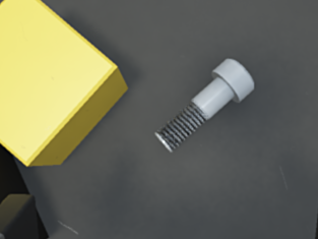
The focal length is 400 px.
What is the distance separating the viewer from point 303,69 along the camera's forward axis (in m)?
0.19

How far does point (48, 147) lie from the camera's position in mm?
145

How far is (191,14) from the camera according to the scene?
0.627 feet

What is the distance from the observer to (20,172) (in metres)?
0.18

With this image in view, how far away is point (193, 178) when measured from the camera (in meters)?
0.18

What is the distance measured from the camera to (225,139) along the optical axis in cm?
18.5

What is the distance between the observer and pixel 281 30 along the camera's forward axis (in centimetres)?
19.0
